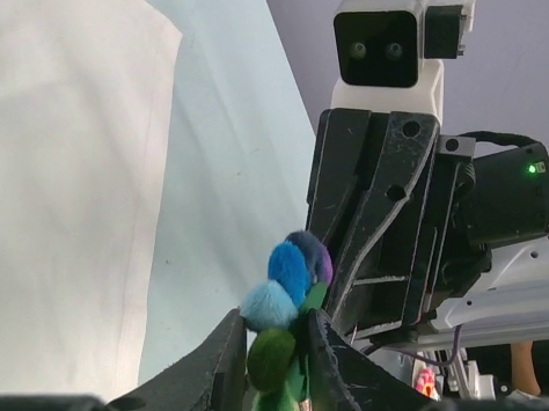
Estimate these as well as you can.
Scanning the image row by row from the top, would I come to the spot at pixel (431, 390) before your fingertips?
No.
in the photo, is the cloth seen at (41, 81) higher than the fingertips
Yes.
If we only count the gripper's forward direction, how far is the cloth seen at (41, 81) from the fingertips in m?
0.197 m.
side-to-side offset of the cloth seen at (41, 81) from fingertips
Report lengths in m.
Left by 0.154 m.
